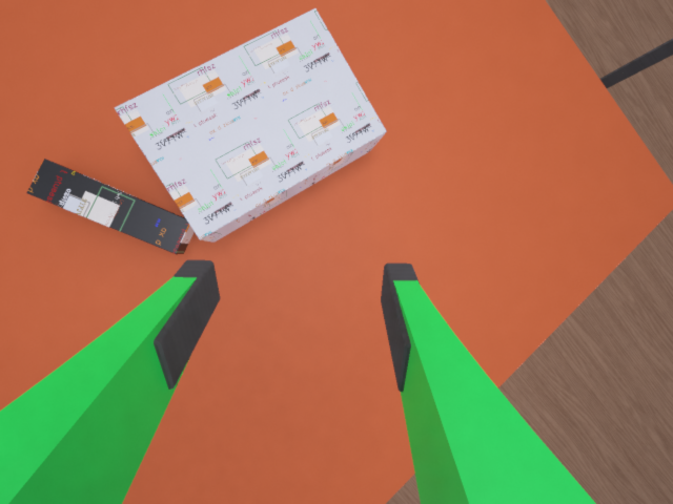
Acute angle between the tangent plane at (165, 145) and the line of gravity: 90 deg
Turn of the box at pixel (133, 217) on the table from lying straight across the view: 24 deg
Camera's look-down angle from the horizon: 81 deg
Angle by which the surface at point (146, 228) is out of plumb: 90 deg
